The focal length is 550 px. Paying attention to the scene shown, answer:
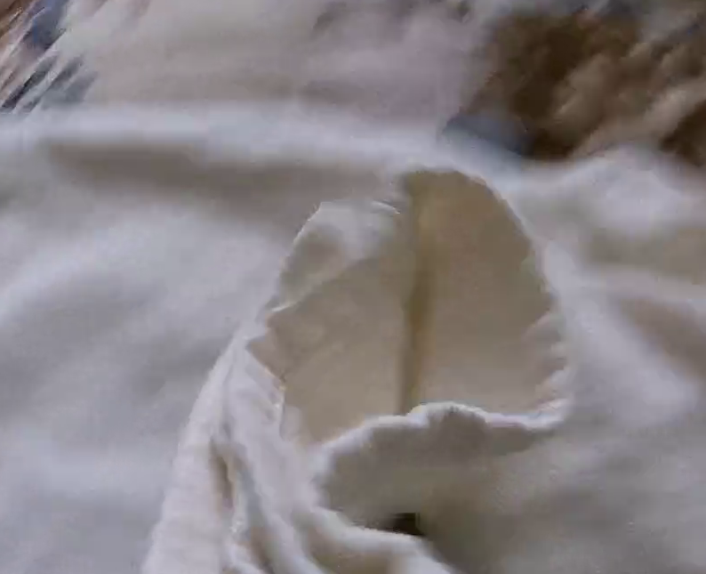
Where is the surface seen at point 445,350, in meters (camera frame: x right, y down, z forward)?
(0.020, 0.013, 0.115)

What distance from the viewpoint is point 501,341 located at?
113 millimetres

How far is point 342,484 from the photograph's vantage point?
0.293 ft

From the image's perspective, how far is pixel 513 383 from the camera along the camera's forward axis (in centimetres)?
10.8

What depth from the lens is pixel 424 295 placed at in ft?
0.394

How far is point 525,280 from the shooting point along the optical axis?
0.115 metres

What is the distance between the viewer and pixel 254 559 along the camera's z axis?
7.5 cm

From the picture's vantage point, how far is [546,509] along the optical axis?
0.105 metres

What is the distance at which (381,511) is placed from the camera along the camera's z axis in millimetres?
94

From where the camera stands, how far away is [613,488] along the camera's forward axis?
107 millimetres
